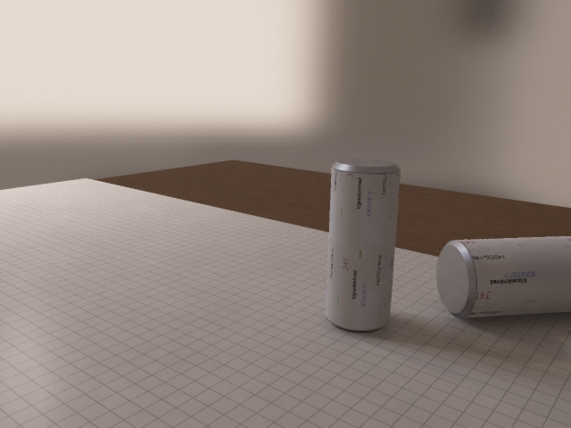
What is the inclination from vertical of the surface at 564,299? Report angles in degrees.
18 deg
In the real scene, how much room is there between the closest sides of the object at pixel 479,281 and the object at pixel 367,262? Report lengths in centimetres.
5.5 cm
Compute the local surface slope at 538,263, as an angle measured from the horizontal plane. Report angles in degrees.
52 deg
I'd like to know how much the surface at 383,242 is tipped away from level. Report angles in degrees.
90 deg
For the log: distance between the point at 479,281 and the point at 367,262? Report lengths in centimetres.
9.4 cm
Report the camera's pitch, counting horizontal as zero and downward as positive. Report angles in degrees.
14 deg
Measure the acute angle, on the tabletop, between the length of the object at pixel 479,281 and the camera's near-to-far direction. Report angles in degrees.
80 deg
